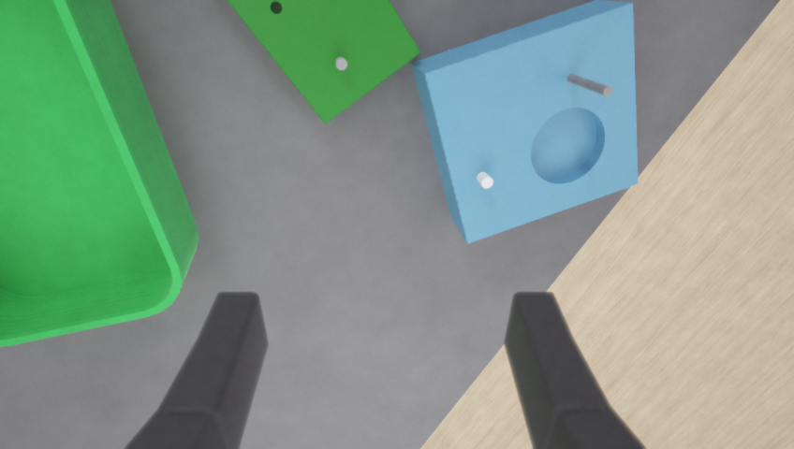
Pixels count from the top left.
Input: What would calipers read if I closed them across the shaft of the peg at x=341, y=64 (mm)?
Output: 6
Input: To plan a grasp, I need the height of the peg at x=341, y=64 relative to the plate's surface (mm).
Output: 6
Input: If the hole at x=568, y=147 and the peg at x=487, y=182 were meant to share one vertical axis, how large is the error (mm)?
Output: 59
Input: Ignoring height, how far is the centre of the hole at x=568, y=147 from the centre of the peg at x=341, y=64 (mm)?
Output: 151
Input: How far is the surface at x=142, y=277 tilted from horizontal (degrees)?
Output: 90
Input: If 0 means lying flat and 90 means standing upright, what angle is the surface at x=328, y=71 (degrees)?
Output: 0
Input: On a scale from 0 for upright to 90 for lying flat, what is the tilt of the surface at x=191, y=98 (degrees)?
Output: 90
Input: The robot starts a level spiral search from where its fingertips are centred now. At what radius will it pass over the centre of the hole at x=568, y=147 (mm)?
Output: 151
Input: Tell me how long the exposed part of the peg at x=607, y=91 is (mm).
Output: 38
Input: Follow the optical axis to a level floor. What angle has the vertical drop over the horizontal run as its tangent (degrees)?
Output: 61
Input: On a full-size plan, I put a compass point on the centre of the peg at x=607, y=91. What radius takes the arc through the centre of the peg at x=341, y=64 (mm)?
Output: 135
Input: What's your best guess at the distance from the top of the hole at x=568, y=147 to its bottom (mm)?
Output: 10
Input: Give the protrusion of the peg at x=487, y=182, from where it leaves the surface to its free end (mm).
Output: 9
